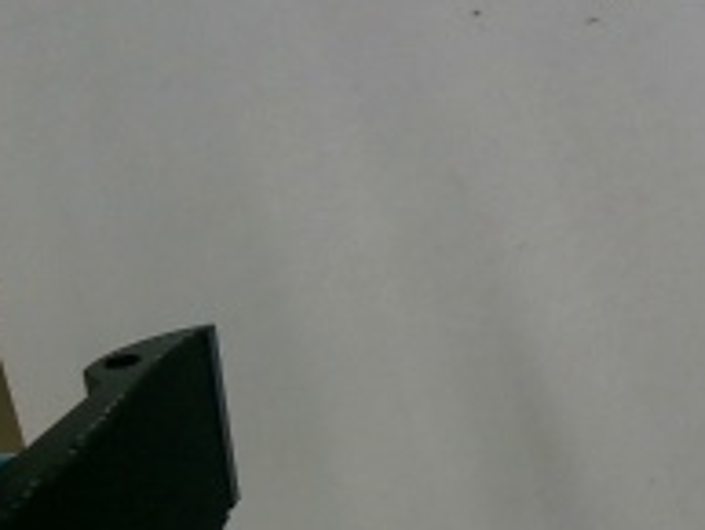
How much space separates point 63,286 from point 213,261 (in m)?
0.049

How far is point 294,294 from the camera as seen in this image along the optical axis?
10.60 inches

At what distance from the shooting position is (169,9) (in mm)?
305

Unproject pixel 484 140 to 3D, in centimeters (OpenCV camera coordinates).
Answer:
(4.6, -4.3, 27.2)

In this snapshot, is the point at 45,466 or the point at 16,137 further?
the point at 16,137

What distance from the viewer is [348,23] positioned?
292 millimetres

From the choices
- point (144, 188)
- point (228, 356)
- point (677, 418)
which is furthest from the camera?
point (144, 188)

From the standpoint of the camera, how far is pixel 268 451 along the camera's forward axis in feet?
0.845

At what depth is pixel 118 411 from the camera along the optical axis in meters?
0.081

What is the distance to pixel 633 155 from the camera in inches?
10.32

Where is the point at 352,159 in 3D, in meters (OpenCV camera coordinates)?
(0.001, -0.036, 0.279)

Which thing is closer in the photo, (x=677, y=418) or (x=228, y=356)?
(x=677, y=418)

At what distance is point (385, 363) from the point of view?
0.847 feet

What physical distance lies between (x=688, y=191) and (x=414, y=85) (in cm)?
10.2

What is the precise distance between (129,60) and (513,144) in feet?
0.451

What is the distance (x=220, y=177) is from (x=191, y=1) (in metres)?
0.068

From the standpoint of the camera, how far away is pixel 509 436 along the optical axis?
245mm

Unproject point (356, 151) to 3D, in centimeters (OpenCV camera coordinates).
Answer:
(0.3, -3.9, 27.9)

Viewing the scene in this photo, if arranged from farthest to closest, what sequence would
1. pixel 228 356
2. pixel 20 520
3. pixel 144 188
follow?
pixel 144 188, pixel 228 356, pixel 20 520

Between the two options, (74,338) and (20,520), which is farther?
(74,338)

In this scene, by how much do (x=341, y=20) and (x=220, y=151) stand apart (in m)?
0.063

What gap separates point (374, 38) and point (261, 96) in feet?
0.146

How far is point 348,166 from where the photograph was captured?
0.278 metres
